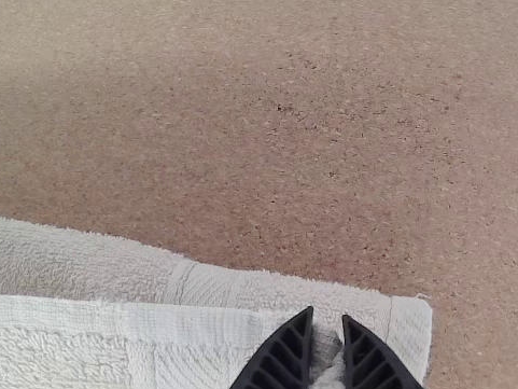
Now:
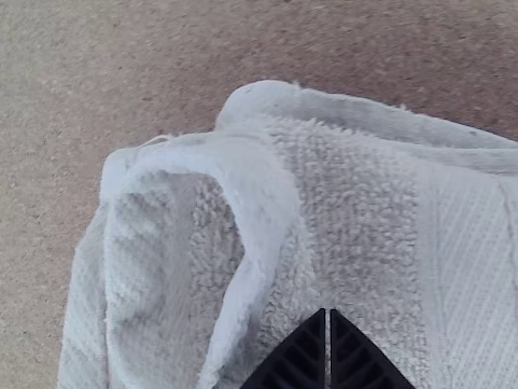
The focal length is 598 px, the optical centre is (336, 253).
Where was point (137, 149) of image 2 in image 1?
out of view
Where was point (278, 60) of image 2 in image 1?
out of view
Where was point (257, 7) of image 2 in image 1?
out of view
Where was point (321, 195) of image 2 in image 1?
out of view
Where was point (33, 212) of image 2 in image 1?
out of view
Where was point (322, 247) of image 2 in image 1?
out of view
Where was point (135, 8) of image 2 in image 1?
out of view
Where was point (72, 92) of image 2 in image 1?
out of view
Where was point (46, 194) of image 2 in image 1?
out of view
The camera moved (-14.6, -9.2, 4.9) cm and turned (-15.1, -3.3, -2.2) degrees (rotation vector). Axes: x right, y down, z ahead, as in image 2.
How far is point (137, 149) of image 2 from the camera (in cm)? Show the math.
Match in image 1: out of view, so can't triangulate
Estimated depth ≈ 16.2 cm
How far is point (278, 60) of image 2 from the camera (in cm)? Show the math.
Match in image 1: out of view, so can't triangulate
Estimated depth ≈ 16.5 cm
